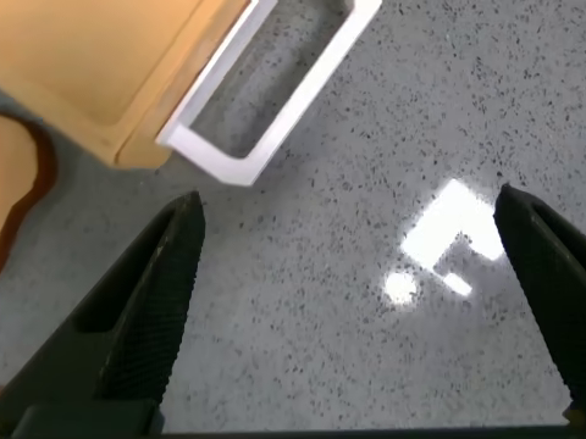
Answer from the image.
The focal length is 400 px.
Seen from the camera, the handle at <311, 89> lies at a depth of 22.9 centimeters.
Between the spot at pixel <371, 206> and the spot at pixel <528, 250>, the one lying at greater depth is the spot at pixel <371, 206>.
The depth of the spot at pixel <198, 395> is 29.5 centimeters.
